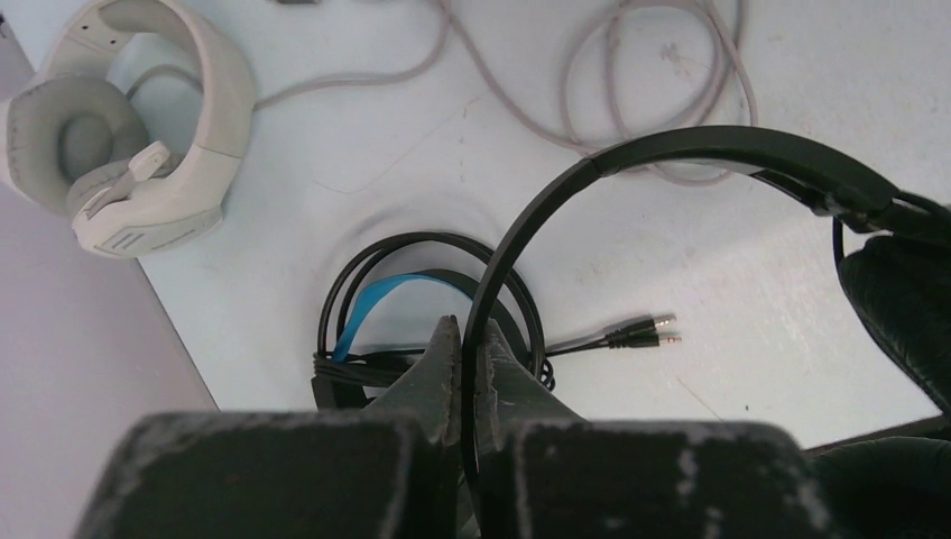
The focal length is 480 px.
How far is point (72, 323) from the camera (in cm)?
47.0
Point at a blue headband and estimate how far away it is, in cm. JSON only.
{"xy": [366, 300], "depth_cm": 35.0}
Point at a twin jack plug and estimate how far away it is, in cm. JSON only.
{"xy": [645, 331], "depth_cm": 32.8}
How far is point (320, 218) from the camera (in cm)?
39.7
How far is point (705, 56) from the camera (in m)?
0.288
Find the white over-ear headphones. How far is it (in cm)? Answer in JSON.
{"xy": [135, 122], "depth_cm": 42.2}
